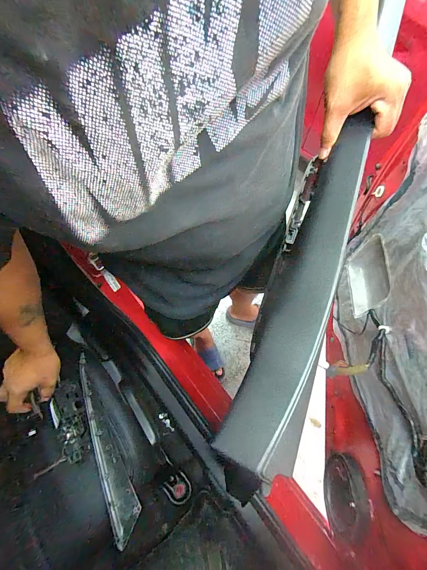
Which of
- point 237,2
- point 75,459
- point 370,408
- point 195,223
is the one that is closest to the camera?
point 237,2

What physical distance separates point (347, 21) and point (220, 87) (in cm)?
24.3

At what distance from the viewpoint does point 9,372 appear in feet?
1.652

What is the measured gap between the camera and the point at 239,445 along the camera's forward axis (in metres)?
0.238

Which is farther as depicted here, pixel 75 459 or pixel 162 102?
pixel 75 459

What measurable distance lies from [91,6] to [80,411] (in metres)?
0.686

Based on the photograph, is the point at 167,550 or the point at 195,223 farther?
the point at 167,550

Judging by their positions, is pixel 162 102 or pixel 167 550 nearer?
pixel 162 102

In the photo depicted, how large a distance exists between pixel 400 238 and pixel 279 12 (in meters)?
0.573

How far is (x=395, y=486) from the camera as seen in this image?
47.4 cm

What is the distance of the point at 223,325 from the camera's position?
4.235 feet

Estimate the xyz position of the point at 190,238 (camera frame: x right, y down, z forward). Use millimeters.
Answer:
(-29, -58, 329)

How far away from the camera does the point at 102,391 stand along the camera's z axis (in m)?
0.645

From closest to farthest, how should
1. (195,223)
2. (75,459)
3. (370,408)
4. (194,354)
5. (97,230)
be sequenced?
(97,230), (195,223), (75,459), (370,408), (194,354)

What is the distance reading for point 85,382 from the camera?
0.637 metres

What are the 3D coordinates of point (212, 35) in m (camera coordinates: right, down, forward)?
(0.000, -0.175, 0.184)

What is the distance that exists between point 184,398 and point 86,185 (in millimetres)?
746

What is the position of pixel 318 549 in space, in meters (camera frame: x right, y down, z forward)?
(0.278, 0.697, 0.679)

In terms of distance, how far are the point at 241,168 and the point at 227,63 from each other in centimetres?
9.1

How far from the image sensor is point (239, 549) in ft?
2.403

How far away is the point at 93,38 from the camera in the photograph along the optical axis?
0.158m

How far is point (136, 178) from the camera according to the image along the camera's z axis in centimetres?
22.9

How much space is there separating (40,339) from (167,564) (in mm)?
713
